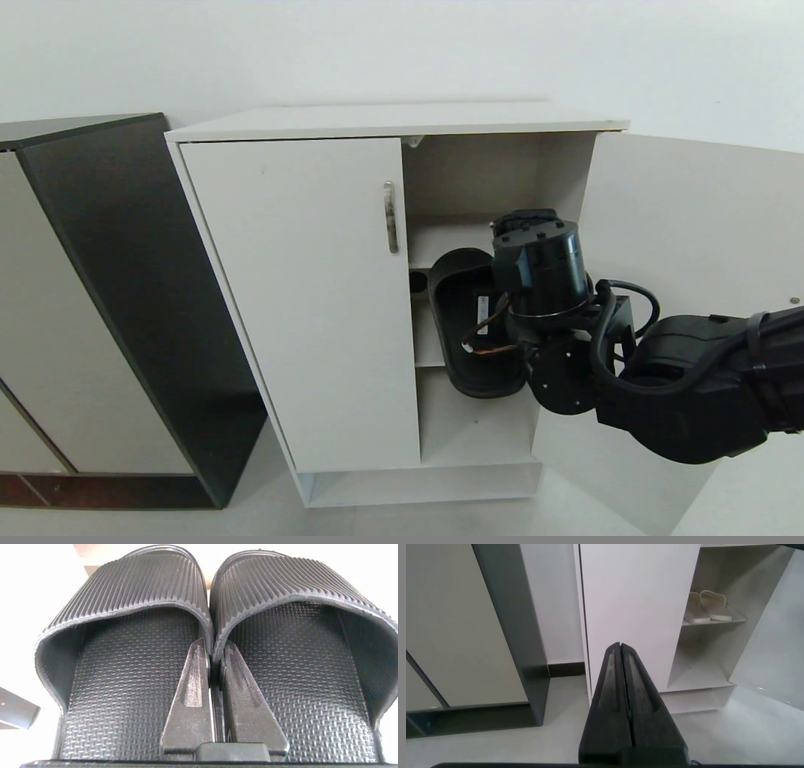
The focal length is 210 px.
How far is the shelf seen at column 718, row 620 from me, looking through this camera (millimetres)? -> 532
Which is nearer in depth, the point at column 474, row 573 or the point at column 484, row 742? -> point at column 474, row 573
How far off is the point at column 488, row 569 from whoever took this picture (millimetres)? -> 351
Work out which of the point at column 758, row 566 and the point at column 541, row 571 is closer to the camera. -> point at column 758, row 566
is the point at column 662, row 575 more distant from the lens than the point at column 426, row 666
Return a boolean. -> False
